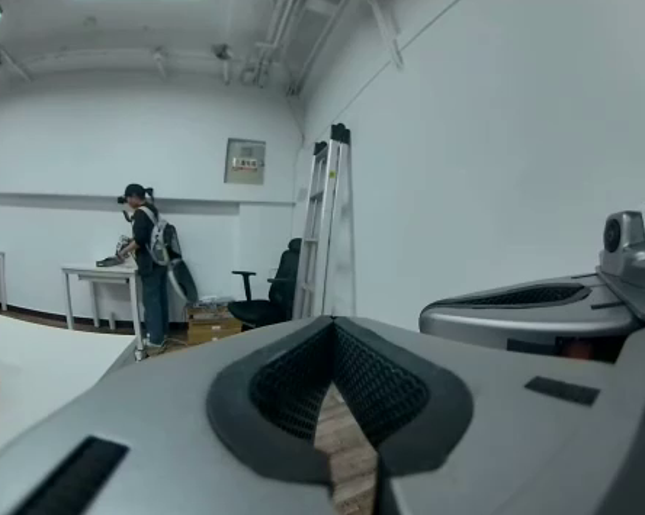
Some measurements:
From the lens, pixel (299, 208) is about 2.5 m away.
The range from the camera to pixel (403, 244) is 1.2 m.
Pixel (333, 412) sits 1.3 m from the camera.
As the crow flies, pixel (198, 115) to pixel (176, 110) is 0.3 m.
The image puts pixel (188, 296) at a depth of 2.2 m.
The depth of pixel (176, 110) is 2.0 m.
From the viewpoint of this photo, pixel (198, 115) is 2.1 m away.
